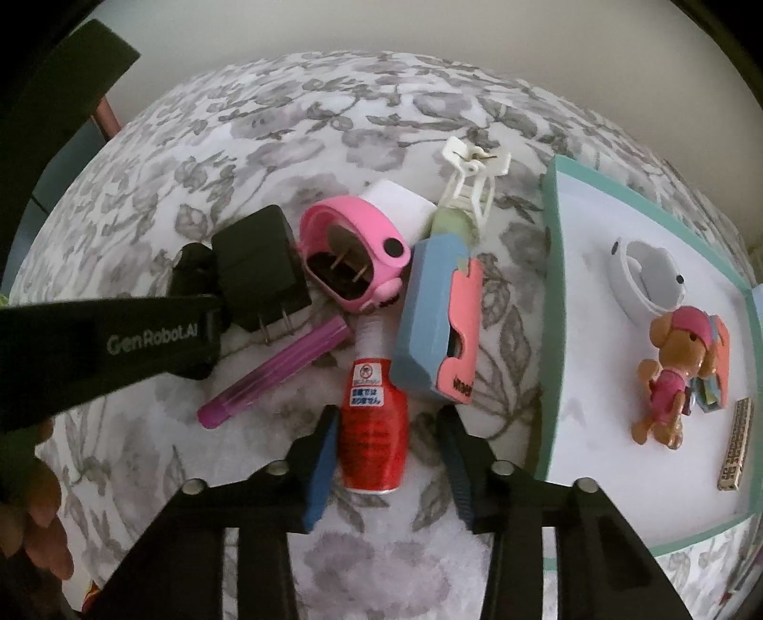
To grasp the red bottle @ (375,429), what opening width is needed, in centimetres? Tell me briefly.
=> The red bottle @ (375,429): about 2.5 cm.
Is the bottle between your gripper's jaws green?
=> No, it's red.
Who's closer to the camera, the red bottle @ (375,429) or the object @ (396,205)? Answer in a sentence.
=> The red bottle is nearer.
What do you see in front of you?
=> A floral tablecloth holds a jumble of small items, including a red bottle, a pink band, a purple stick and a black plug, beside a white tray with a toy figure in it.
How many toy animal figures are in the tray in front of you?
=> There is one toy animal figure in the tray.
